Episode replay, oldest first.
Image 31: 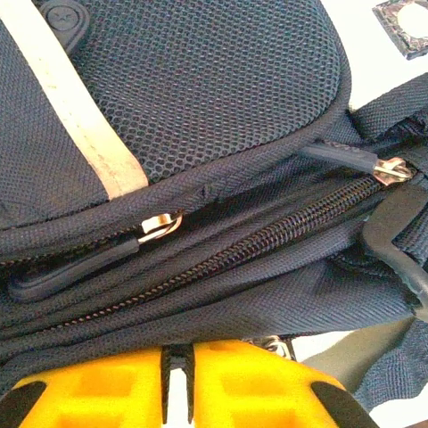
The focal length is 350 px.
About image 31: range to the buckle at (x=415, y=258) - 0.09 m
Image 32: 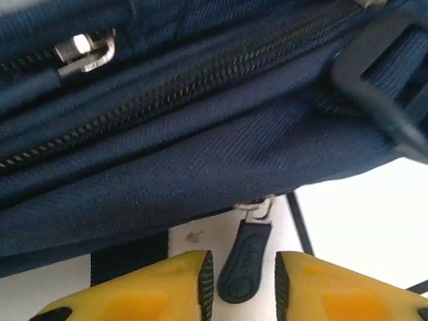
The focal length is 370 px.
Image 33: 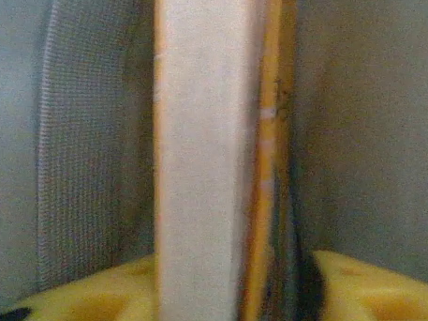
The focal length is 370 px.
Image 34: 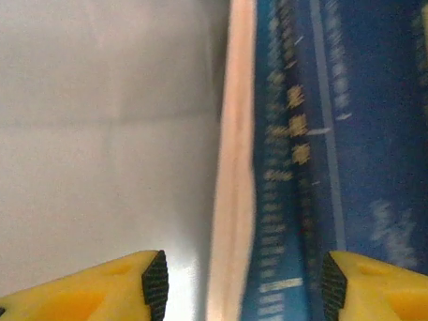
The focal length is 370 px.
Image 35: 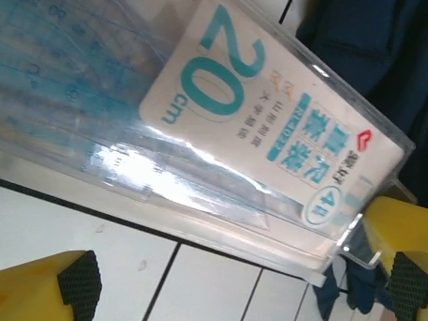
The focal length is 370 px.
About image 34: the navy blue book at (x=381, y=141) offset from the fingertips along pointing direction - 0.05 m
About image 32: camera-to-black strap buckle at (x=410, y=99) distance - 0.09 m
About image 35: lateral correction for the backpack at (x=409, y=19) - right
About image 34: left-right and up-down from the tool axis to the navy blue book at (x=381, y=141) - right by 0.05 m, up by 0.01 m
